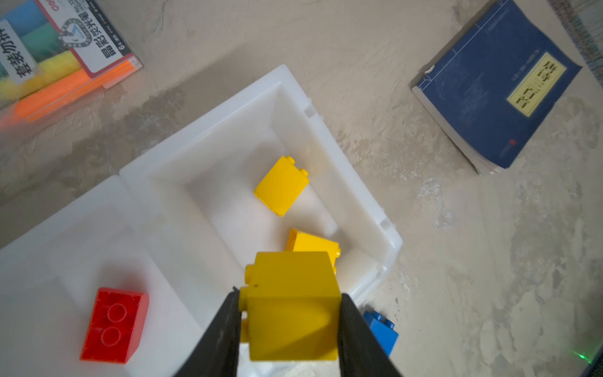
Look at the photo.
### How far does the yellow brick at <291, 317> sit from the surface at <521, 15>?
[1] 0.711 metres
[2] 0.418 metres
[2] 0.418 metres

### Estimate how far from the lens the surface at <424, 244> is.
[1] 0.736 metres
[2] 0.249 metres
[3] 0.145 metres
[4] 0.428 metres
[2] 0.249 metres

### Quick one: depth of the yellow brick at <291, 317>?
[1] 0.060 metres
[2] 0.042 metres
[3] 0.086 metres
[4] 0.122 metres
[3] 0.086 metres

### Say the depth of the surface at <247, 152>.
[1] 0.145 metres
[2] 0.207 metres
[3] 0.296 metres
[2] 0.207 metres

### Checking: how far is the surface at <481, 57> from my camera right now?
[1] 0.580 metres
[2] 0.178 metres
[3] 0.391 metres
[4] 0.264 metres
[4] 0.264 metres

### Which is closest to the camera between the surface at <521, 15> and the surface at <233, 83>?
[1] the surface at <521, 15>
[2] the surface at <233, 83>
[2] the surface at <233, 83>

